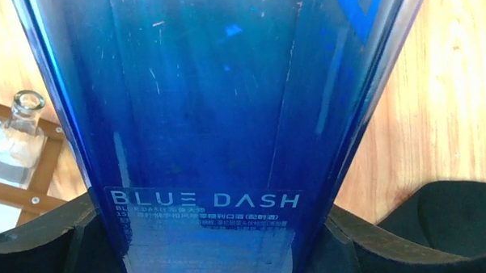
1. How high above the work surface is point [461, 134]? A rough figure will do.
Its height is 0 centimetres.
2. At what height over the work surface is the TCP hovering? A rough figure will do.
The drop is 13 centimetres.
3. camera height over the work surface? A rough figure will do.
The camera is at 24 centimetres.
